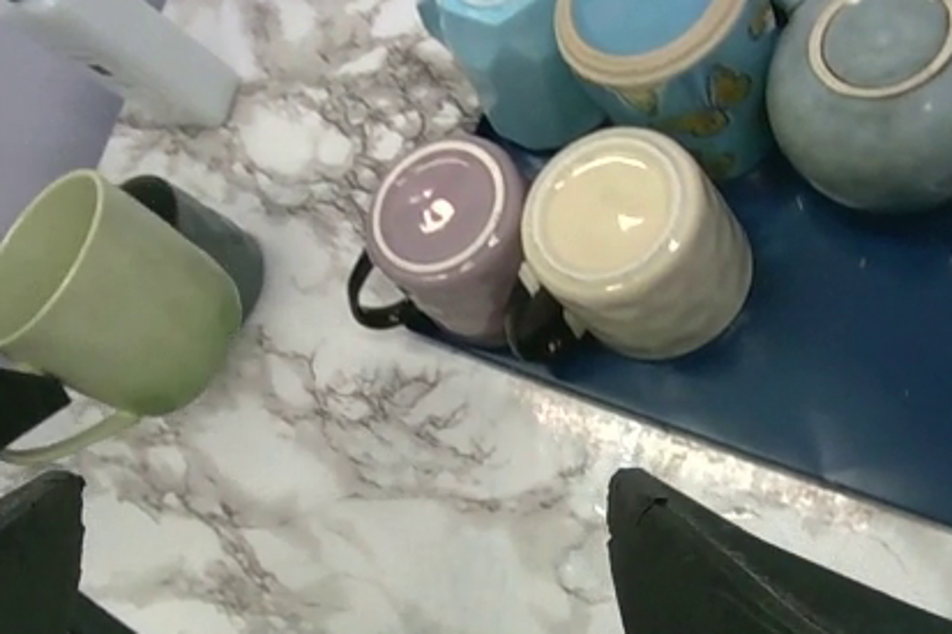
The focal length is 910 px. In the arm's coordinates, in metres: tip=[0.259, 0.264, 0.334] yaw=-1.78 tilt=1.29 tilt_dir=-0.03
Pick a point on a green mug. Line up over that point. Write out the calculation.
Green mug: pixel (100, 298)
Where the gripper would land: (758, 632)
Error right in the image ≈ -0.187 m
Error up in the image ≈ 0.126 m
Image right, in the arm's axes = (cos(yaw), sin(yaw)) = (cos(-1.78), sin(-1.78)) = (-0.208, -0.978)
Image up, in the arm's axes = (-sin(yaw), cos(yaw)) = (0.978, -0.208)
Move = error right × image right + error up × image up = -0.187 × (-0.208, -0.978) + 0.126 × (0.978, -0.208) = (0.162, 0.157) m
Goal = tip + move = (0.259, 0.264) + (0.162, 0.157) = (0.421, 0.421) m
Distance to move = √(0.162² + 0.157²) = 0.226 m
Lined up already (within 0.02 m)? 0.226 ≥ 0.02, so no
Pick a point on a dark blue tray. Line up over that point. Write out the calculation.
Dark blue tray: pixel (913, 363)
Where the gripper would land: (758, 632)
Error right in the image ≈ 0.082 m
Error up in the image ≈ 0.107 m
Image right, in the arm's axes = (cos(yaw), sin(yaw)) = (cos(-1.78), sin(-1.78)) = (-0.208, -0.978)
Image up, in the arm's axes = (-sin(yaw), cos(yaw)) = (0.978, -0.208)
Move = error right × image right + error up × image up = 0.082 × (-0.208, -0.978) + 0.107 × (0.978, -0.208) = (0.088, -0.102) m
Goal = tip + move = (0.259, 0.264) + (0.088, -0.102) = (0.347, 0.162) m
Distance to move = √(0.088² + (-0.102)²) = 0.135 m
Lined up already (within 0.02 m)? 0.135 ≥ 0.02, so no
